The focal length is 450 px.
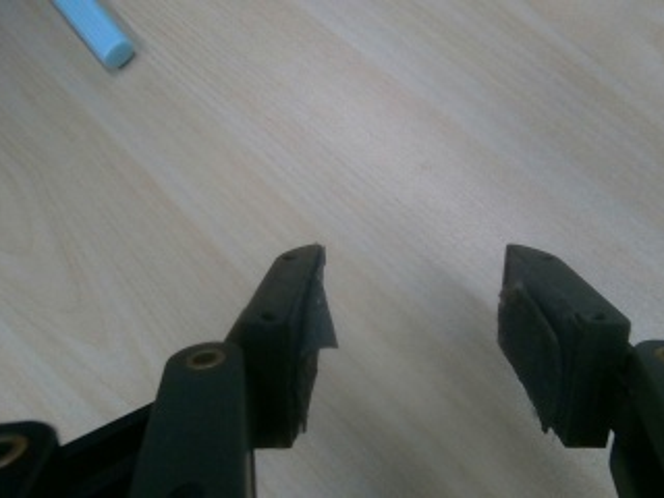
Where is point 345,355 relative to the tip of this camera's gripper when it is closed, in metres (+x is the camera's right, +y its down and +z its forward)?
(-0.015, 0.025, 0.023)

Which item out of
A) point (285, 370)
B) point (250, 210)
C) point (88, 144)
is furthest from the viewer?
point (88, 144)

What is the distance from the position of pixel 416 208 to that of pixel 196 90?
91 millimetres

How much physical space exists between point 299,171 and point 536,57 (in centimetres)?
8.5

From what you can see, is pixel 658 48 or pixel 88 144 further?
pixel 88 144

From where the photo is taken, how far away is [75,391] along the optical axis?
0.15 meters

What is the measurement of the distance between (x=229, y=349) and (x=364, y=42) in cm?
12.4

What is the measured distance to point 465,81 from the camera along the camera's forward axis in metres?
0.14

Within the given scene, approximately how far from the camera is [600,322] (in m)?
0.07

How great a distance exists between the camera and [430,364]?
0.13 meters

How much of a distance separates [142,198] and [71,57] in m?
0.07

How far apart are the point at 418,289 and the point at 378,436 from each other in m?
0.04

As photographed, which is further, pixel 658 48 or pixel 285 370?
pixel 658 48

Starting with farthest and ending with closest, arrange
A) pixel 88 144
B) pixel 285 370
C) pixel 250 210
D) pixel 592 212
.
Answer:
pixel 88 144 > pixel 250 210 > pixel 592 212 > pixel 285 370

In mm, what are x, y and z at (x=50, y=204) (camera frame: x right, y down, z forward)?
(-100, -16, 170)

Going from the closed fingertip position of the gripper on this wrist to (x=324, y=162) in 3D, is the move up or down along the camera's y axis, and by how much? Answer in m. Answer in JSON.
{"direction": "up", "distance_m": 0.035}

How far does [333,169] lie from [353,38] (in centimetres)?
4.8

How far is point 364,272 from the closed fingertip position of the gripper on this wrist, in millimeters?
29

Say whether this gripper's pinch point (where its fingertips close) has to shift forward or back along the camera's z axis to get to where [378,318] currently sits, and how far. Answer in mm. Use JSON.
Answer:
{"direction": "forward", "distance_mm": 23}

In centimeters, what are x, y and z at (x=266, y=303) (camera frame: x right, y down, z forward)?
(-1.1, 0.9, 7.7)

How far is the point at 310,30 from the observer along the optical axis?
160 mm

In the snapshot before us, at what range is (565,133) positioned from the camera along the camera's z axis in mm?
132

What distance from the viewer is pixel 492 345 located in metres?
0.12

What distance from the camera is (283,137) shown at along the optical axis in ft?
0.51

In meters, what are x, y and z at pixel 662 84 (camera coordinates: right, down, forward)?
(0.101, -0.050, 0.128)

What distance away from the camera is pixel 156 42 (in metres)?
0.17

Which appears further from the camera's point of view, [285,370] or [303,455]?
[303,455]
